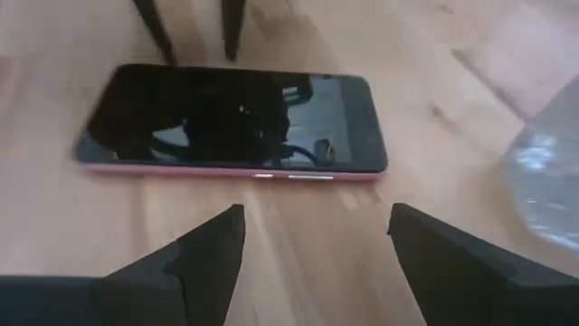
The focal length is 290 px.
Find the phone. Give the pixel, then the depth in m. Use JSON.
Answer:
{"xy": [231, 119], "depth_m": 0.150}

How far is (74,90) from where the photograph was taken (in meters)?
0.17

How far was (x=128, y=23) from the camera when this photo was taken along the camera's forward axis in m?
0.21

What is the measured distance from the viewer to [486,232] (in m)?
0.13

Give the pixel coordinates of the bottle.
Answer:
(543, 177)

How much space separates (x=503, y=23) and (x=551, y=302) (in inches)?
11.10

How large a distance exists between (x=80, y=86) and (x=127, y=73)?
31 mm

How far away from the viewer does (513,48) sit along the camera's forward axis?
0.23 m

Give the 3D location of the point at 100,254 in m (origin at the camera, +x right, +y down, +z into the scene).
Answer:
(-0.075, 0.035, 0.115)

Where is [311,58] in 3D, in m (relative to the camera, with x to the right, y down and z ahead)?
(0.014, -0.072, 0.200)

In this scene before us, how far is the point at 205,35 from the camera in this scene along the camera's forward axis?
0.681ft

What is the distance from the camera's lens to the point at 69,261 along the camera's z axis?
0.11 metres

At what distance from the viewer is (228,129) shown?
14.7cm

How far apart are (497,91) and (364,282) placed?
16.3cm

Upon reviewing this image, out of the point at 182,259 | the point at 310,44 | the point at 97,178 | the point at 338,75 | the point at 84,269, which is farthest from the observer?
the point at 310,44

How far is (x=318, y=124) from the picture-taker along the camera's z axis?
0.500 feet

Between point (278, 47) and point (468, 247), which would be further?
point (278, 47)

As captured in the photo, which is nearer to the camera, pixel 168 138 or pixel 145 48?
pixel 168 138

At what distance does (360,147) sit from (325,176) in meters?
0.02
